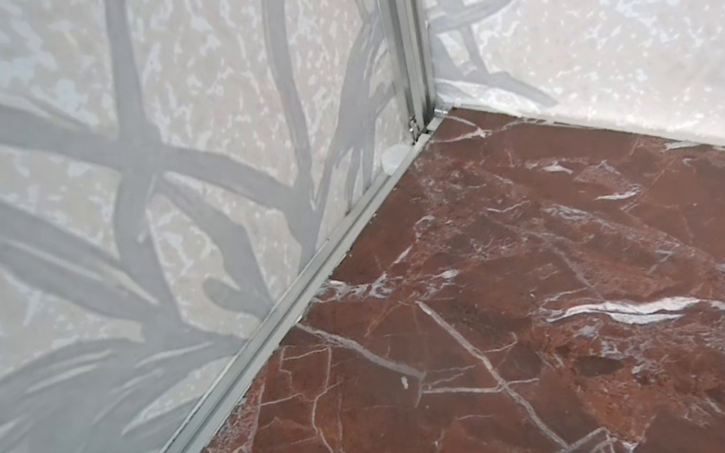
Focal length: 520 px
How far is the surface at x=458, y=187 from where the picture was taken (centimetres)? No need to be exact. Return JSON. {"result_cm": 44}
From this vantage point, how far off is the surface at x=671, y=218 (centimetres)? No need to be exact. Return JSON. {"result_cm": 36}
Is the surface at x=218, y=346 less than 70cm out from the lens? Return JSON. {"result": true}
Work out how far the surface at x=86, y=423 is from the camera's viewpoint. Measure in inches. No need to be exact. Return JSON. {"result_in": 13}
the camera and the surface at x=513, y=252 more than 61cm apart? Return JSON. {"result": false}
